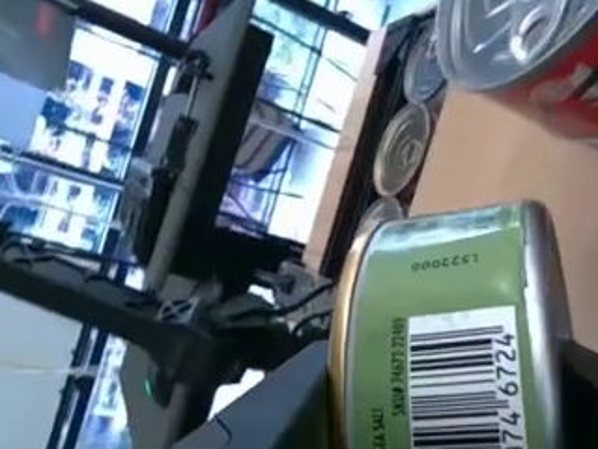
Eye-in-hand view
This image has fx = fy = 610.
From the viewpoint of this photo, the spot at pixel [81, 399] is two hundred ninety-eight centimetres away.
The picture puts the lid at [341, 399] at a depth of nine centimetres.
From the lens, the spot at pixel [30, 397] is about two hundred ninety centimetres away.
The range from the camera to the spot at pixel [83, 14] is one hundred twenty-eight centimetres.
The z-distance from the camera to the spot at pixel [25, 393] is two hundred eighty-nine centimetres.
